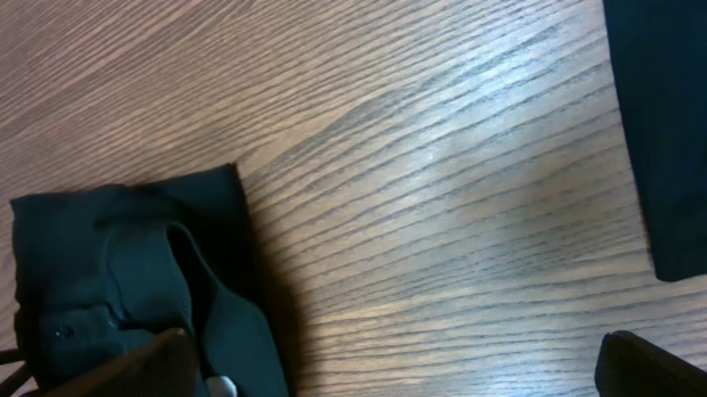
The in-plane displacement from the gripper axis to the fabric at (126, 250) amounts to 17 cm left and 7 cm down.
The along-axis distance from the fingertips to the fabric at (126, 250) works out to 16 cm.
